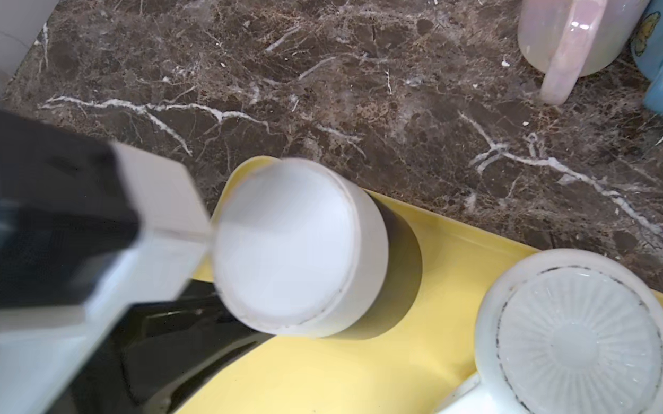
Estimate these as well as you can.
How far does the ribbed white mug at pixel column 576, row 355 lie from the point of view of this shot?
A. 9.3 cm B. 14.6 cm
B
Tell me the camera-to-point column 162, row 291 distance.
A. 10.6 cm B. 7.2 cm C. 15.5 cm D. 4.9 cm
A
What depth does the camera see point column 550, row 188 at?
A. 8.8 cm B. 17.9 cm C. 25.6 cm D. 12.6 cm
C
